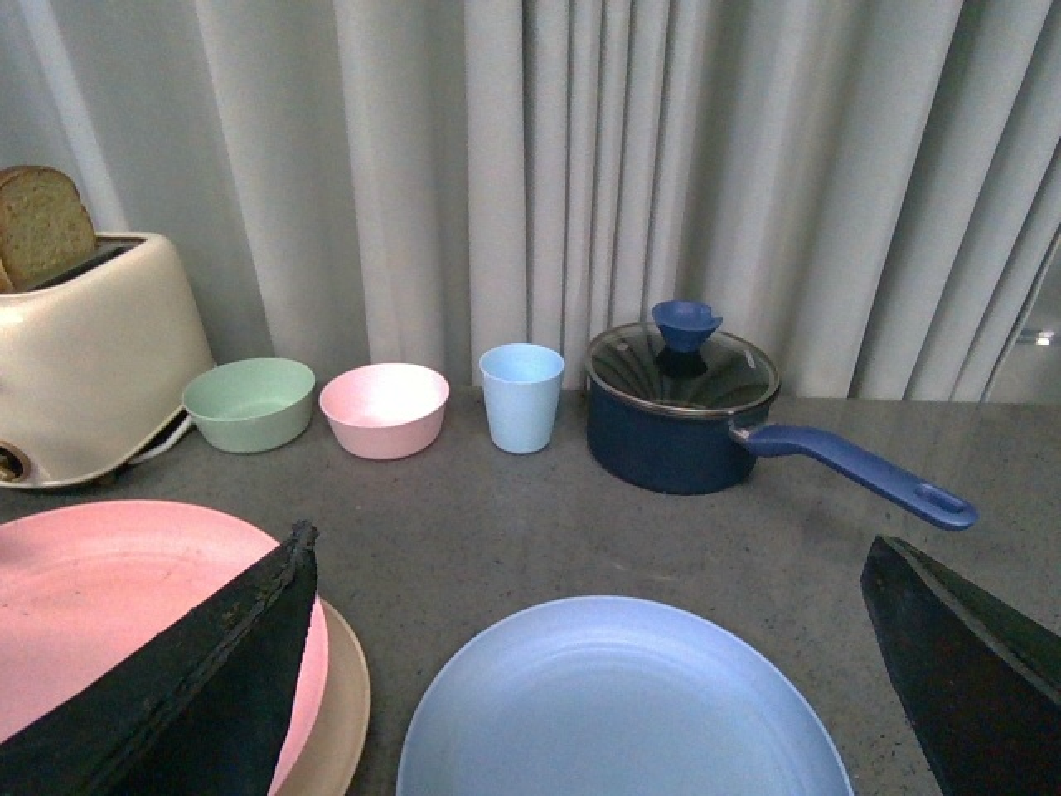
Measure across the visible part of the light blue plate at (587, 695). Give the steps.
Actual size ≈ 20.8 cm
Edge pixels: (423, 696), (801, 696)
Size in pixels = 801 - 423 = 378 px
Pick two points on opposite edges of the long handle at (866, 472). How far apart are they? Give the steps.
Actual size ≈ 16.4 cm
Edge pixels: (751, 428), (977, 515)
Size in pixels = √((977 - 751)² + (515 - 428)²) = 242 px
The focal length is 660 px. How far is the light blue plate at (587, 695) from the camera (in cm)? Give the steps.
Distance from the camera = focal length × actual size / size in pixels = 660 × 20.8 / 378 = 36.3 cm
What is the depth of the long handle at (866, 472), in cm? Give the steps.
Distance from the camera = focal length × actual size / size in pixels = 660 × 16.4 / 242 = 44.7 cm
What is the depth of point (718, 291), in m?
0.68
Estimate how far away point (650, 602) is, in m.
0.42
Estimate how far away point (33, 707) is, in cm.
35.6
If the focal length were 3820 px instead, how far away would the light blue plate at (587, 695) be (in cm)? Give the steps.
Distance from the camera = focal length × actual size / size in pixels = 3820 × 20.8 / 378 = 210.2 cm
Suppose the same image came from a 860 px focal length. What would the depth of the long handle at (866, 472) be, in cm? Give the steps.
Distance from the camera = focal length × actual size / size in pixels = 860 × 16.4 / 242 = 58.3 cm
